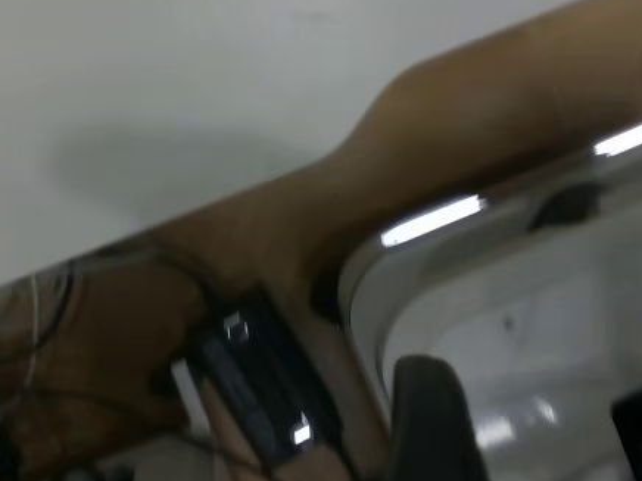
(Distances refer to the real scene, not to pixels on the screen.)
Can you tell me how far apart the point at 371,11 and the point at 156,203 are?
0.13 metres

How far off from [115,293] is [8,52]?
325mm

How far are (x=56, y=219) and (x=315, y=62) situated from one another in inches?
5.53

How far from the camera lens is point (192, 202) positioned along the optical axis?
419 mm

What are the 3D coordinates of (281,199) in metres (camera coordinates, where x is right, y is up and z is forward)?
(-0.028, 0.030, 0.654)

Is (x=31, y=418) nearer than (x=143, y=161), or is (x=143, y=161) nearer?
(x=143, y=161)

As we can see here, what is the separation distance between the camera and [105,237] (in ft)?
1.37

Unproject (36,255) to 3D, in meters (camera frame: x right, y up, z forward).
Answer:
(-0.132, -0.007, 0.415)

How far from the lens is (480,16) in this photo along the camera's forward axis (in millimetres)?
419

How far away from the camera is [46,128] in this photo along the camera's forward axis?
407mm

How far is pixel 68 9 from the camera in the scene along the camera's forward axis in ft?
1.31

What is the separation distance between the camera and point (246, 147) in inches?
16.43

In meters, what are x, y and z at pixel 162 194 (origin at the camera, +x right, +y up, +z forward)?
(-0.074, 0.021, 0.417)

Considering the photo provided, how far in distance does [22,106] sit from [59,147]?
0.02 m

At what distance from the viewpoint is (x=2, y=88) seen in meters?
0.40

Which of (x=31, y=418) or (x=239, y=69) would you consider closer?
(x=239, y=69)

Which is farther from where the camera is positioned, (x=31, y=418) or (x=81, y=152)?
(x=31, y=418)

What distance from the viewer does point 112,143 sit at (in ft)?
1.35

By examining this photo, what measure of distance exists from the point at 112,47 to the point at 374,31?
0.394 ft

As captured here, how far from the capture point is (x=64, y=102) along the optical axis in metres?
0.41
